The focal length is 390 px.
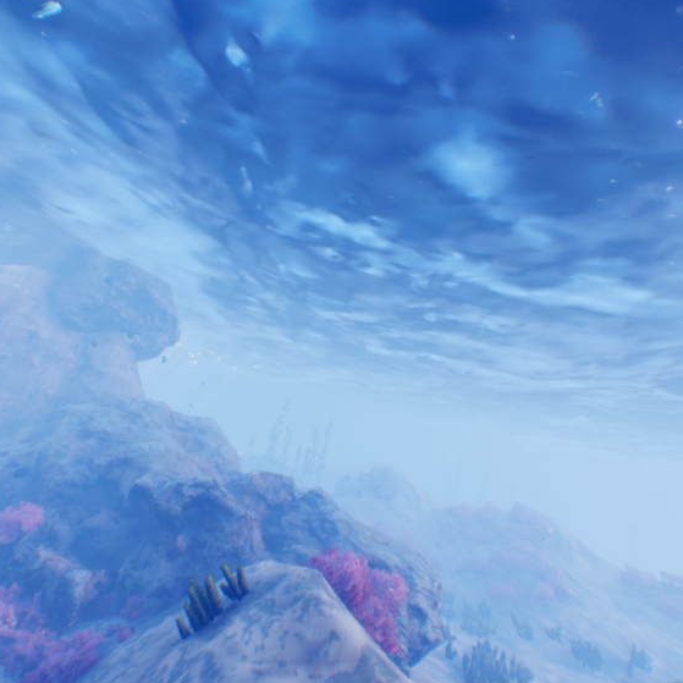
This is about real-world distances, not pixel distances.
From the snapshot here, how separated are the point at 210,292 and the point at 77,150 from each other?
12.1m

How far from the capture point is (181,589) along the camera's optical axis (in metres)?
9.25

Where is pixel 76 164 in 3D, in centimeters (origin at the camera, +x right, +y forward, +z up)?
(-916, 1356, 609)

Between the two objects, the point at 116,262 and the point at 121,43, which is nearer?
the point at 121,43

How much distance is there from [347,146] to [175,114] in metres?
4.53

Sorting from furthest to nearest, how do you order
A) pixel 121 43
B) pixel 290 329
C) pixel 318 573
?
pixel 290 329, pixel 121 43, pixel 318 573

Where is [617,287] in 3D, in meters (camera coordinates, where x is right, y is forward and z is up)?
(9.20, 13.27, 1.77)

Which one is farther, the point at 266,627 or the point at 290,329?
the point at 290,329

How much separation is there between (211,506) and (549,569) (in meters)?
19.0

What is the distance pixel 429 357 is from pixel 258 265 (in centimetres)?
1408

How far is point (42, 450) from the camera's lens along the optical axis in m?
13.8

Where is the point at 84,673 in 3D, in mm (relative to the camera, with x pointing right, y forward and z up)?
(-4771, 6973, -6183)

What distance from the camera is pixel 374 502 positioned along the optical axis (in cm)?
2736

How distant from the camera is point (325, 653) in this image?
5292mm

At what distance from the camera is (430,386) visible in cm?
3728

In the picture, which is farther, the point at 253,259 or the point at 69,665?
the point at 253,259

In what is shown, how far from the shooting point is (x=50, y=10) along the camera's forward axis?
6.42 meters

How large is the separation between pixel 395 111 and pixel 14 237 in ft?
81.7

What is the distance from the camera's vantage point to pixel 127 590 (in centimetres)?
921

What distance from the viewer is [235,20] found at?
24.5 ft

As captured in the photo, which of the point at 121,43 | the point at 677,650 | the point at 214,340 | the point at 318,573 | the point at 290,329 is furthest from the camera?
the point at 214,340

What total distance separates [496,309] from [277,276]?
10238mm

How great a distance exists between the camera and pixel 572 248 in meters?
11.8
